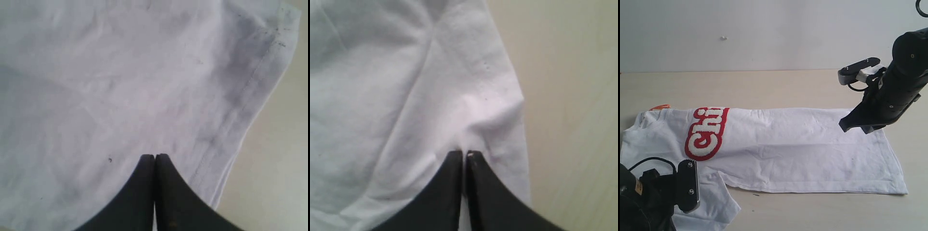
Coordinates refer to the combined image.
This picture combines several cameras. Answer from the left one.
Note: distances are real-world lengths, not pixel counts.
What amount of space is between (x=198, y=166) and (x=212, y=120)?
0.136ft

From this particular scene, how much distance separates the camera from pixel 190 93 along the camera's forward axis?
202 mm

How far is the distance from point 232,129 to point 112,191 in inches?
4.51

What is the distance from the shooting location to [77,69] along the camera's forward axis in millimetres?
180

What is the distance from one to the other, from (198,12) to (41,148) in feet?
0.548

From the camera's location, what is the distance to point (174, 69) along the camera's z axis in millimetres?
199

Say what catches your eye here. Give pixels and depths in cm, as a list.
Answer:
- stitched hem (247,102): 20.7 cm

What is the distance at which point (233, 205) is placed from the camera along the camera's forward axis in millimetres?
209

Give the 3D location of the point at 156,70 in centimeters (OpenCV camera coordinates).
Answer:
(0.3, -3.0, 19.8)

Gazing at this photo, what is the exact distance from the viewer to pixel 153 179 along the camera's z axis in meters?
0.094

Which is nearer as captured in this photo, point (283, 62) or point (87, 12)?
point (87, 12)

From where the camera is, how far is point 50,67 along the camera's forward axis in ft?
0.577

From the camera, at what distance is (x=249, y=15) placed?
20.5cm

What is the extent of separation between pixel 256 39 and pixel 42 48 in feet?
0.567

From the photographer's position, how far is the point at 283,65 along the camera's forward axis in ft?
0.687

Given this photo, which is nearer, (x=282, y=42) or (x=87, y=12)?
(x=87, y=12)

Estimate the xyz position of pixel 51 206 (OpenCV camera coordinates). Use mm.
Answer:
(-82, 82, 194)
